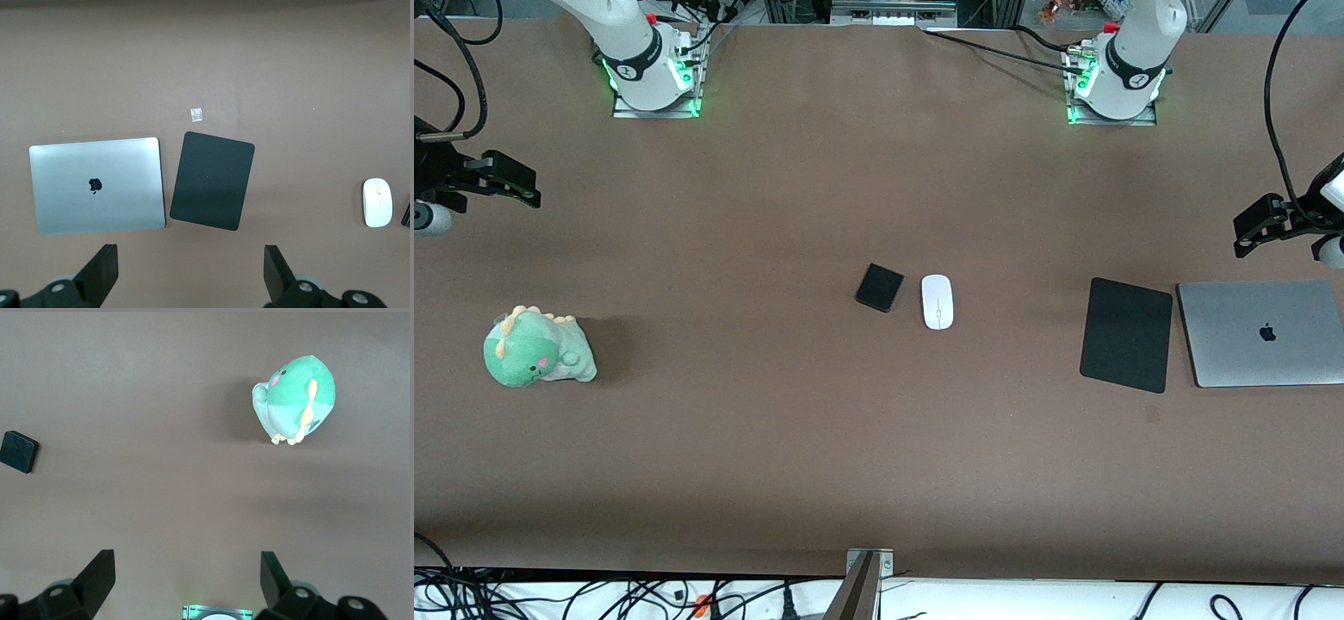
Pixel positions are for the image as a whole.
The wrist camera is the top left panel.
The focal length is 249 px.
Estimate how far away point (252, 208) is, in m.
0.574
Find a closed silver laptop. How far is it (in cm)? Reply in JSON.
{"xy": [97, 185], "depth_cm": 56.8}
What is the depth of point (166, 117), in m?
0.565
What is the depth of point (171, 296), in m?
0.592
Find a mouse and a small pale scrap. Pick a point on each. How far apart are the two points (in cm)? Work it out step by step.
Mouse: at (378, 203), depth: about 54.5 cm
Small pale scrap: at (197, 114), depth: about 56.3 cm
Gap in the image plane: about 44.8 cm
Depth gap = 56.3 - 54.5 = 1.8 cm
Distance = sqrt(gap in the image plane^2 + depth gap^2) = sqrt(44.8^2 + 1.8^2) = 44.8 cm
